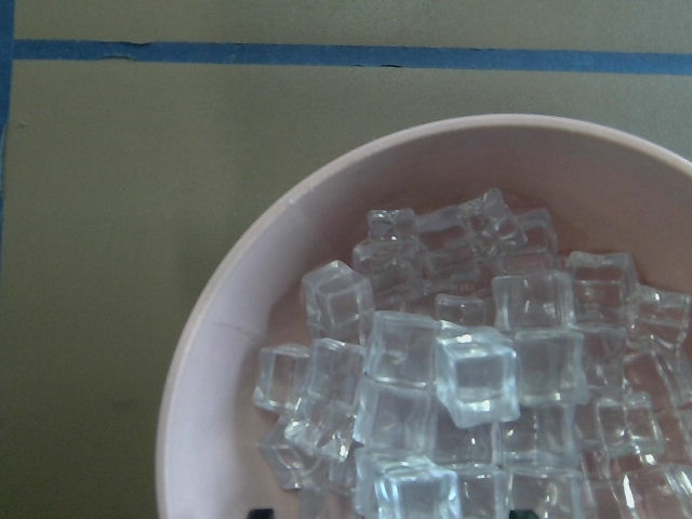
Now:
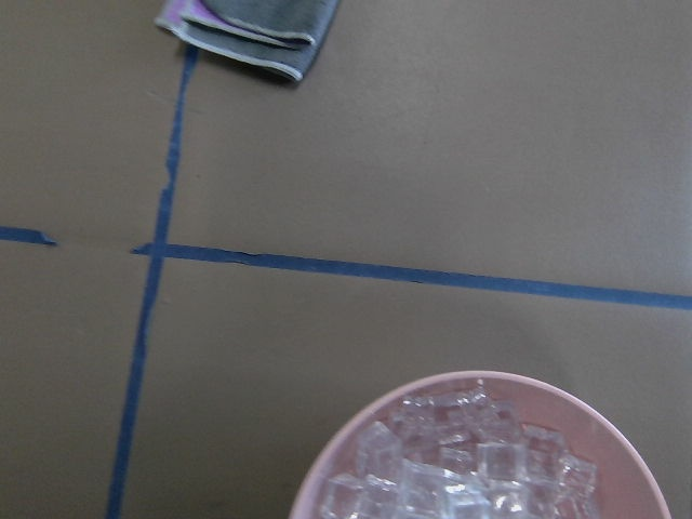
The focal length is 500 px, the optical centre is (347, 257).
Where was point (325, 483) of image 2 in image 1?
[256, 354]
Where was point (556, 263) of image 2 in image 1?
[604, 21]
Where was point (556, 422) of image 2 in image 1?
[621, 233]
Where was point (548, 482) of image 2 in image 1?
[611, 331]
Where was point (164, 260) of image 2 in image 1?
[14, 63]
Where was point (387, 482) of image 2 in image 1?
[351, 345]
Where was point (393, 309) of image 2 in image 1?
[357, 111]
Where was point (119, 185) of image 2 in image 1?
out of view
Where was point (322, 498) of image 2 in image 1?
[254, 379]
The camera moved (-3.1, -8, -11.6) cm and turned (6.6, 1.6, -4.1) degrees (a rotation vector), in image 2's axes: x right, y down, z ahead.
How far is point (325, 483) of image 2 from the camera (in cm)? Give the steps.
Same point in image 1: (256, 354)
Lens distortion: small
With the camera's turn undone = (256, 354) rotated by (-6.6, -1.6, 4.1) degrees = (230, 409)
Shift in x = 230 - 325 = -95 px
Pixels from centre = 230 - 347 = -117 px
Depth = (focal length * move right - pixels from centre * move ahead) / shift = (500 * (-3.1) - (-117) * (-11.6)) / (-95) = (-1550 - 1357.2) / (-95) = -2907.2 / (-95) = 30.6 cm
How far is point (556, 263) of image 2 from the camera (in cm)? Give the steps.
Same point in image 1: (604, 21)
Lens distortion: small
With the camera's turn undone = (604, 21) rotated by (-6.6, -1.6, 4.1) degrees = (589, 108)
Shift in y = 108 - 263 = -155 px
Pixels from centre = 108 - 257 = -149 px
Depth = (focal length * move down - pixels from centre * move ahead) / shift = (500 * (-8) - (-149) * (-11.6)) / (-155) = (-4000 - 1728.4) / (-155) = -5728.4 / (-155) = 37.0 cm
